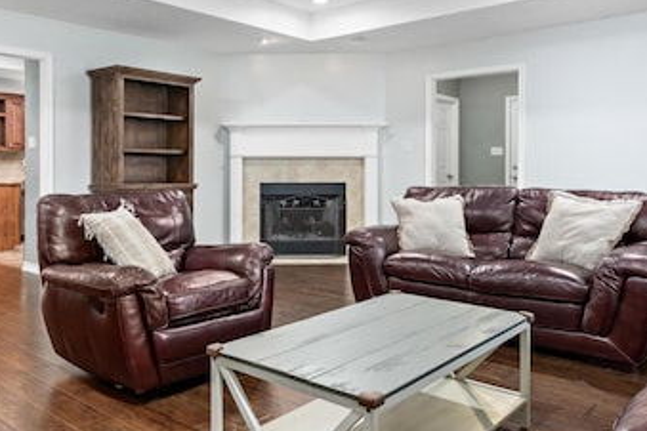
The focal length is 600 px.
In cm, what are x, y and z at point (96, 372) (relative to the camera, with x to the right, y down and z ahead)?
(-107, 74, 270)

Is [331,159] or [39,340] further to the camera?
[331,159]

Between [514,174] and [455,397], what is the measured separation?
5.77 meters

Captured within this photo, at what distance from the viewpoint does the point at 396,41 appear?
628 centimetres

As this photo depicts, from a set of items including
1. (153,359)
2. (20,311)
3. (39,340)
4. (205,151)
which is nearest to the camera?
(153,359)

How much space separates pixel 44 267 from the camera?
286 cm

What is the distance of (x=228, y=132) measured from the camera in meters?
6.82

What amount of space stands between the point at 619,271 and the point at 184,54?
184 inches

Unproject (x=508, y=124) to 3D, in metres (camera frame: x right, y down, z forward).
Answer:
(2.32, -1.19, 8.07)

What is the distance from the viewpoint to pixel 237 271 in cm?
311

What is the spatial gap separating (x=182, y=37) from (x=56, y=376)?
3934 millimetres

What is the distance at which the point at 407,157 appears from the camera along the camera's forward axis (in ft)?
22.6

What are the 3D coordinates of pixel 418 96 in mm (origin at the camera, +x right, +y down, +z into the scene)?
(1015, -1331, 6768)

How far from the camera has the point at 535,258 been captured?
392cm

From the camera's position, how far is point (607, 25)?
5629 mm

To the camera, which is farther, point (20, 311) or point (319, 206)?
point (319, 206)

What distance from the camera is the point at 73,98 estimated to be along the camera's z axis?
524 cm

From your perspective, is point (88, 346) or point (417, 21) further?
point (417, 21)

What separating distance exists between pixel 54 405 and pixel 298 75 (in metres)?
5.08

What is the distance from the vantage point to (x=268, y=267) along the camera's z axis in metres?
3.19

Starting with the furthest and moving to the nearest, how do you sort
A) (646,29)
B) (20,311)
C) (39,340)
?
(646,29), (20,311), (39,340)

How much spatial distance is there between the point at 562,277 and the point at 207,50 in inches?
178

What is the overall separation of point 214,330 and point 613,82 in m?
4.47
